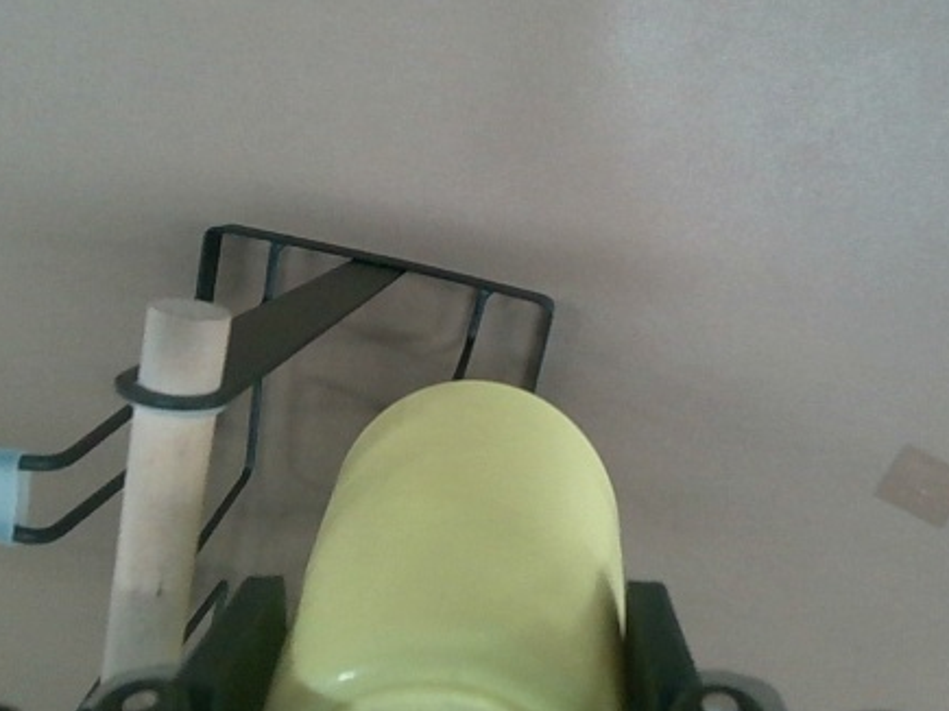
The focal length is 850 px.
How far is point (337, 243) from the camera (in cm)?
31.5
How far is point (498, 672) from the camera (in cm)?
11.6
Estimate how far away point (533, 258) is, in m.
0.311
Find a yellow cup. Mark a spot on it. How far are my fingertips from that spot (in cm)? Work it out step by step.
Where the fingertips would meet: pixel (460, 620), depth ≈ 16.4 cm
Yellow cup: pixel (446, 701), depth ≈ 11.5 cm
Forward = object depth − fingertip depth = 11.5 − 16.4 = -4.9 cm
Right of the fingertips ≈ 0.1 cm
Down from the fingertips ≈ -0.7 cm
Total distance = √(forward² + right² + down²) = √((-4.9)² + 0.1² + (-0.7)²) = 5.0 cm
